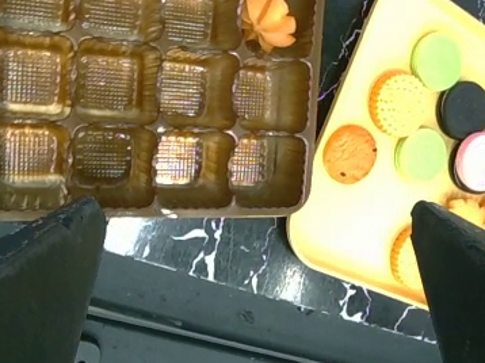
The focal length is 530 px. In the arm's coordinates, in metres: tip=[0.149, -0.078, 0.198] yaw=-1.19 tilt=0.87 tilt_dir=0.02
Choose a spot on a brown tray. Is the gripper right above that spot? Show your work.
Brown tray: pixel (117, 87)
Going straight down, the gripper lands at: (147, 156)
Offset right in the picture ≈ -0.017 m
Offset up in the picture ≈ 0.041 m
Picture right, in the arm's axes = (cos(yaw), sin(yaw)) = (cos(-1.19), sin(-1.19)) = (0.372, -0.928)
Picture up, in the arm's axes = (-sin(yaw), cos(yaw)) = (0.928, 0.372)
Move = offset right · picture right + offset up · picture up = -0.017 · (0.372, -0.928) + 0.041 · (0.928, 0.372) = (0.032, 0.031) m
Goal = tip + move = (0.149, -0.078) + (0.032, 0.031) = (0.181, -0.047) m
Distance to move = √(0.032² + 0.031²) = 0.045 m
Lined up (within 0.02 m)? 0.045 ≥ 0.02, so no
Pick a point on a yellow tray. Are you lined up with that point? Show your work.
Yellow tray: pixel (342, 232)
Going straight down, the gripper lands at: (147, 156)
Offset right in the picture ≈ 0.142 m
Offset up in the picture ≈ -0.060 m
Picture right, in the arm's axes = (cos(yaw), sin(yaw)) = (cos(-1.19), sin(-1.19)) = (0.372, -0.928)
Picture up, in the arm's axes = (-sin(yaw), cos(yaw)) = (0.928, 0.372)
Move = offset right · picture right + offset up · picture up = 0.142 · (0.372, -0.928) + (-0.060) · (0.928, 0.372) = (-0.003, -0.154) m
Goal = tip + move = (0.149, -0.078) + (-0.003, -0.154) = (0.146, -0.232) m
Distance to move = √((-0.003)² + (-0.154)²) = 0.154 m
Lined up (within 0.02 m)? 0.154 ≥ 0.02, so no
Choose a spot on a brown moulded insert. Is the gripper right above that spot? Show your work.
Brown moulded insert: pixel (23, 69)
Going straight down, the gripper lands at: (147, 156)
Offset right in the picture ≈ -0.067 m
Offset up in the picture ≈ 0.050 m
Picture right, in the arm's axes = (cos(yaw), sin(yaw)) = (cos(-1.19), sin(-1.19)) = (0.372, -0.928)
Picture up, in the arm's axes = (-sin(yaw), cos(yaw)) = (0.928, 0.372)
Move = offset right · picture right + offset up · picture up = -0.067 · (0.372, -0.928) + 0.050 · (0.928, 0.372) = (0.021, 0.081) m
Goal = tip + move = (0.149, -0.078) + (0.021, 0.081) = (0.170, 0.003) m
Distance to move = √(0.021² + 0.081²) = 0.084 m
Lined up (within 0.02 m)? 0.084 ≥ 0.02, so no
